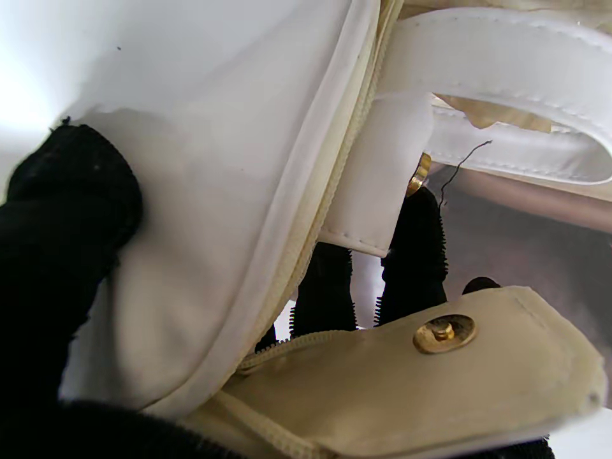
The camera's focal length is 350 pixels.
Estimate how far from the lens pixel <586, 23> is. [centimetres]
10.1 centimetres.
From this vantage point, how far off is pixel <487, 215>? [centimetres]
39.8 centimetres.
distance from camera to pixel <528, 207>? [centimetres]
38.4 centimetres.
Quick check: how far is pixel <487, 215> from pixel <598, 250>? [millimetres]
122 millimetres.
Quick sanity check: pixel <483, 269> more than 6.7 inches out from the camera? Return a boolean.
True
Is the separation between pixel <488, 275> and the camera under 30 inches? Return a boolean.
True
